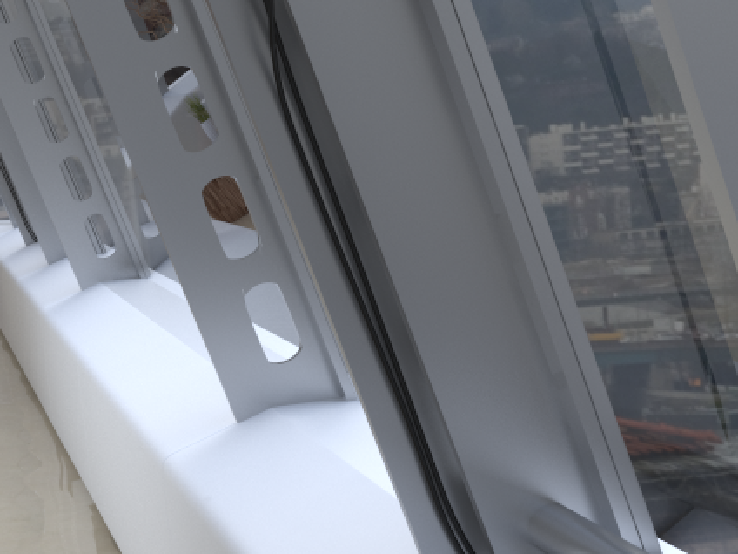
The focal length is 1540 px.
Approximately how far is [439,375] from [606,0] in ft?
2.47

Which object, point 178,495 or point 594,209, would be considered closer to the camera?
point 594,209

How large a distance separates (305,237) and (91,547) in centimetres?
330

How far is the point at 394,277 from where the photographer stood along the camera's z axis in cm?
240

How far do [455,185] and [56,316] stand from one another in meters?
4.77

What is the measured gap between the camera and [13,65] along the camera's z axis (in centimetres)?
715

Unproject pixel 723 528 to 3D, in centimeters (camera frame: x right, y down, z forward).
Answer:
(49, 35, 218)

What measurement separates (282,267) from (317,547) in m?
1.20

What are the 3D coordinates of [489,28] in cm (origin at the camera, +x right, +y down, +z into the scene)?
(17, -35, 224)

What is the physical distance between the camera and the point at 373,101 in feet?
7.76

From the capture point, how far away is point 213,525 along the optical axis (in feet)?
11.0

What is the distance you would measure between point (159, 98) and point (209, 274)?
0.46m

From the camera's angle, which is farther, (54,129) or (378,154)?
(54,129)

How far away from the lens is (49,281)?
813cm

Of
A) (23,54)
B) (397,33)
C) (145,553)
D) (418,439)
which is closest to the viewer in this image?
(397,33)

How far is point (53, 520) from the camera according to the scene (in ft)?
19.2

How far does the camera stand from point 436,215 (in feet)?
7.91

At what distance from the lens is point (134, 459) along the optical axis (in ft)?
14.8

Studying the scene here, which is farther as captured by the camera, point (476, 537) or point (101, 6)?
point (101, 6)

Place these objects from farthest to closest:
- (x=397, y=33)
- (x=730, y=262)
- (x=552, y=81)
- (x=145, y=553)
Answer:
1. (x=145, y=553)
2. (x=397, y=33)
3. (x=552, y=81)
4. (x=730, y=262)

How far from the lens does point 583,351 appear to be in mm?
2401

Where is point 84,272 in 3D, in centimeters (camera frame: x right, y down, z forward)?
(-136, -2, 733)

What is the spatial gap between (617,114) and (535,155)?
0.30 meters
